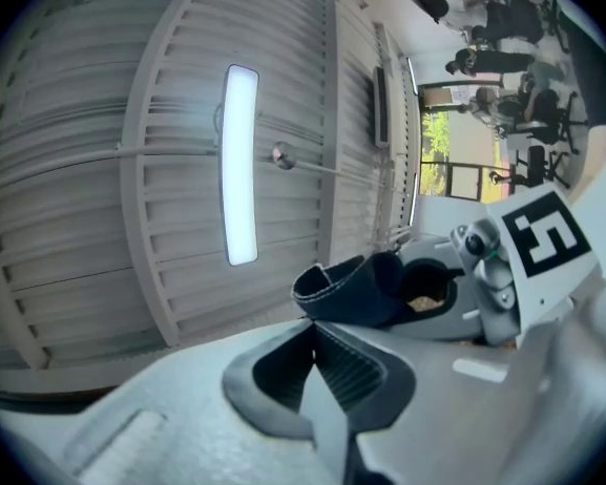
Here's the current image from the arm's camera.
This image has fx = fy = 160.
depth of point 294,236
Tell me briefly. Roughly 161.1 cm.
Is the distance from the camera to point 389,237 greater than the distance to point 249,209? yes
camera to point 190,309 distance pls
Answer in a sentence. That's 104.7 cm.
Need depth of point 205,315 from the camera. Tell me briefly. Roughly 113.6 cm.
What's the z-distance of the glaring ceiling tube at 238,166 from the camera? Tell me briefly. Roughly 71.7 cm.
i need the depth for point 401,168
Tell me briefly. Close to 316.3 cm.
Quick one: depth of point 207,155? Tell me briefly. About 90.9 cm.
Estimate how far the glaring ceiling tube at 238,166 lies from point 207,155 in the physical scene. Tell me briefly. Roughly 43.6 cm.
